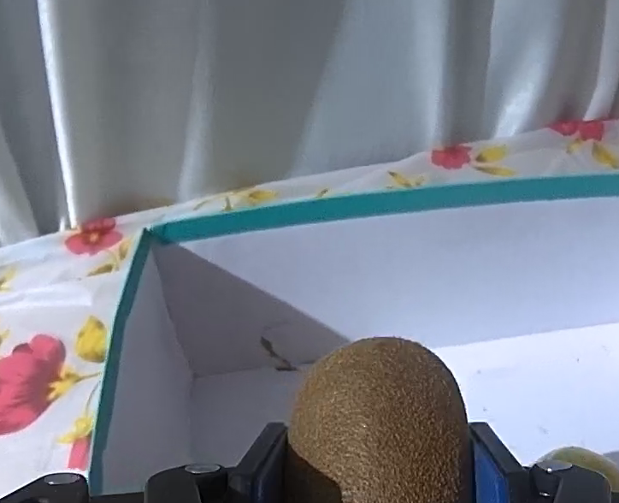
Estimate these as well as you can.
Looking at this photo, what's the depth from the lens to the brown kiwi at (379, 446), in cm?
Close to 11.5cm.

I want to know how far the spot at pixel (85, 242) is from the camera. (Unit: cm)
Roughly 47.2cm.

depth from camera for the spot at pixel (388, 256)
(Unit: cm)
The spot at pixel (388, 256) sits about 32.2cm away.

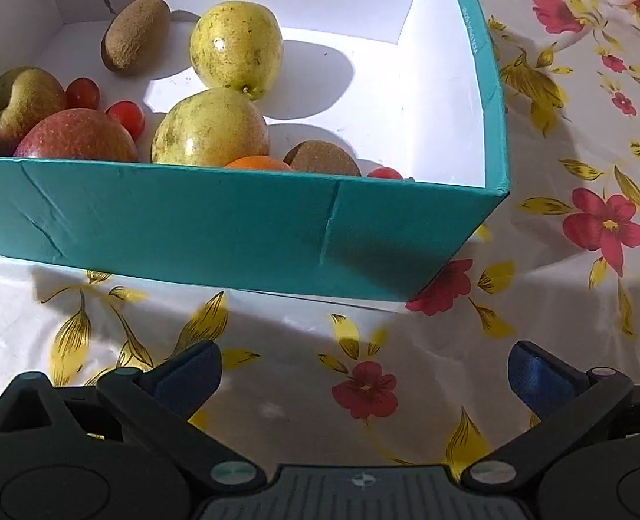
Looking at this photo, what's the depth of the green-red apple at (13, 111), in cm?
Close to 18.0cm.

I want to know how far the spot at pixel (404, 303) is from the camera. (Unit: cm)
Roughly 22.0cm.

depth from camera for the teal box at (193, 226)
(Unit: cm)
The teal box at (193, 226) sits about 15.0cm away.

